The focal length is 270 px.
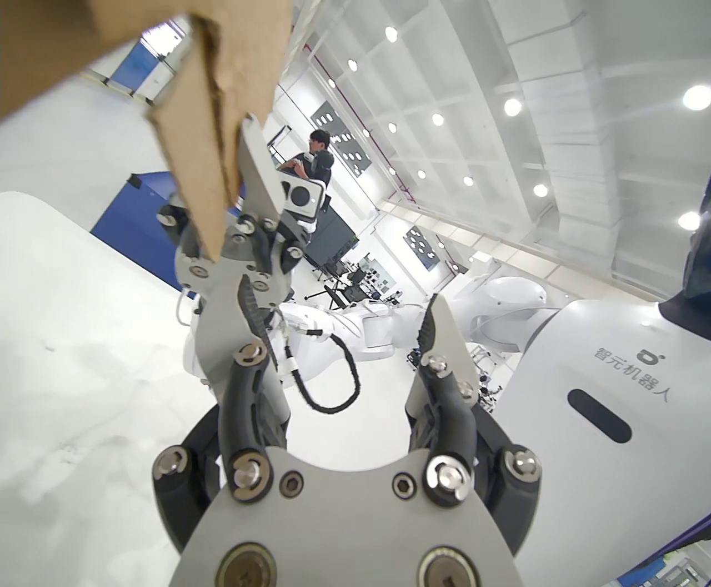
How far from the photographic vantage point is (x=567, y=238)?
4816 millimetres

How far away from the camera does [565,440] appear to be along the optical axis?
29.4 cm

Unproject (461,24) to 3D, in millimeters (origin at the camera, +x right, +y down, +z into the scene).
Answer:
(1529, -3645, 3232)

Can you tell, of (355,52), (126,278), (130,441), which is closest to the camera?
(130,441)

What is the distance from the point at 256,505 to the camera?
5.7 cm

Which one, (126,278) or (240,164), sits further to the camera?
(126,278)

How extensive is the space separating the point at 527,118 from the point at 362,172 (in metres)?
4.099

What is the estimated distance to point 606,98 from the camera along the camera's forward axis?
9.753ft

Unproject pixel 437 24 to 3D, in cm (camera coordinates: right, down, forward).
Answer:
(130.6, -392.2, 350.4)

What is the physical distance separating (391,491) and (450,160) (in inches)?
261.60

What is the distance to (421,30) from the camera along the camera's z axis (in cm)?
374.9

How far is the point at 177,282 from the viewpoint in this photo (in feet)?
2.088

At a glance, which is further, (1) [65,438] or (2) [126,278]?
(2) [126,278]

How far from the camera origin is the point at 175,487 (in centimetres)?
6.7

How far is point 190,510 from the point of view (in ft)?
0.210

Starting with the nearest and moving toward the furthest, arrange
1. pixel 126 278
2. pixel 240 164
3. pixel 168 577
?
1. pixel 240 164
2. pixel 168 577
3. pixel 126 278

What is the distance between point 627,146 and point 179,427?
533.8 centimetres

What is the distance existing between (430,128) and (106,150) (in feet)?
17.555

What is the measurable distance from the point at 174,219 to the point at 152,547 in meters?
0.320

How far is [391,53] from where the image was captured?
14.790ft

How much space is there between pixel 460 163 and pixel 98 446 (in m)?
6.461

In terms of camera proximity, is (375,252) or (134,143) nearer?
(134,143)

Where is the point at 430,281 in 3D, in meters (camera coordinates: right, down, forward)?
(2.214, -0.478, 6.903)
